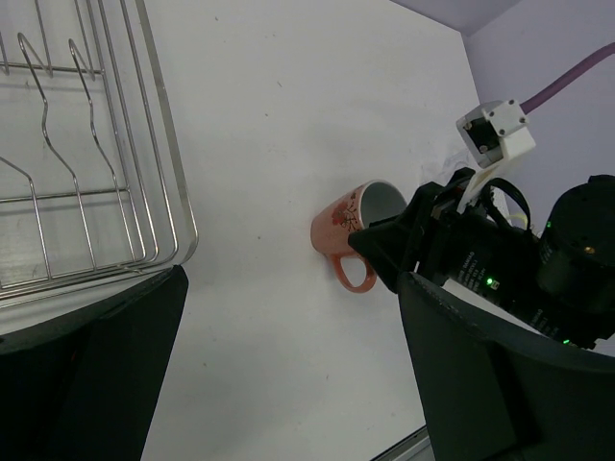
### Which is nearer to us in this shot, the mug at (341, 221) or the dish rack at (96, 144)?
the dish rack

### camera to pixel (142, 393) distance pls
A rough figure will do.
About 11 centimetres.

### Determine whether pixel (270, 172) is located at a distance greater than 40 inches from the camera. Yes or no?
no

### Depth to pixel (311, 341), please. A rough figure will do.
That's 43 centimetres.

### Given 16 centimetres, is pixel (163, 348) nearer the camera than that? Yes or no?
yes

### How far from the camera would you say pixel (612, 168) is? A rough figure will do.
About 68 centimetres.

